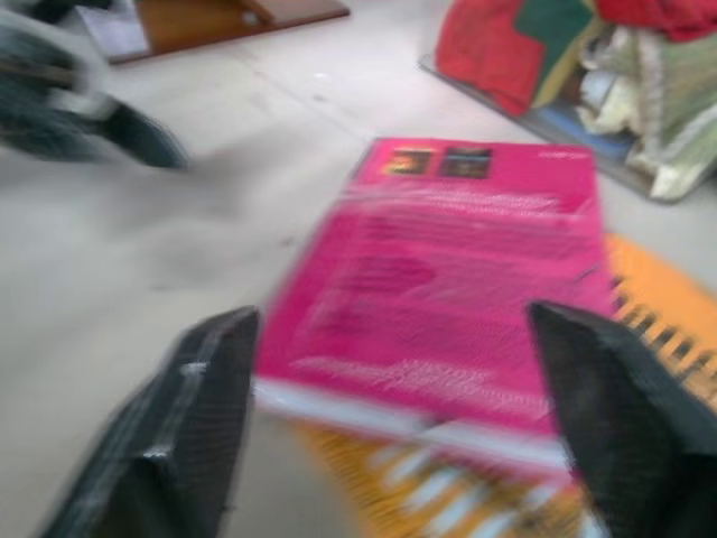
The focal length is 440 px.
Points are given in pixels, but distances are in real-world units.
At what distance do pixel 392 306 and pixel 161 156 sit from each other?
0.178 metres

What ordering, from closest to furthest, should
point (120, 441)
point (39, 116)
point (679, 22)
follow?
point (120, 441) < point (39, 116) < point (679, 22)

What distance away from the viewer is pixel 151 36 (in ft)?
1.591

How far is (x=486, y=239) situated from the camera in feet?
0.783

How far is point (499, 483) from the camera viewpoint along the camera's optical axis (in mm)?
178

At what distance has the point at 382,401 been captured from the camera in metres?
0.178

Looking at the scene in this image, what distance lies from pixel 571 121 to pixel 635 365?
35.7cm

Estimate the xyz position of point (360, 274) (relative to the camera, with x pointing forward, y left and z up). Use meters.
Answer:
(0.225, -0.003, -0.002)

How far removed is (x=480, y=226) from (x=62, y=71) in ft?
0.841

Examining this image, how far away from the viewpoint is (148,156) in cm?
27.6

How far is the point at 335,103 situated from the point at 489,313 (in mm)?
284

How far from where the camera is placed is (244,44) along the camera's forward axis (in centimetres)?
49.0

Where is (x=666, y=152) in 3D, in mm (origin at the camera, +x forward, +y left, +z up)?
(315, -226, 85)

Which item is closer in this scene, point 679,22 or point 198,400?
point 198,400

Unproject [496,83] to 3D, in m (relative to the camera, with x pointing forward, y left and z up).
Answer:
(0.395, -0.129, 0.168)

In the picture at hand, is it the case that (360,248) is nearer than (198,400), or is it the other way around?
(198,400)

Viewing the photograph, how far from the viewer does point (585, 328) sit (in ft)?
0.260

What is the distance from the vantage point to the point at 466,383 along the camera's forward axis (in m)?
0.181

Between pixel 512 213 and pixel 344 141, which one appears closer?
pixel 512 213

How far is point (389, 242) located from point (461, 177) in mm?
75

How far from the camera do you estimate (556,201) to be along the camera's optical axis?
0.257 metres

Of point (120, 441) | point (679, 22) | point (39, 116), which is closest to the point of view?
point (120, 441)

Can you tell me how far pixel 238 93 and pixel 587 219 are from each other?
0.330 meters
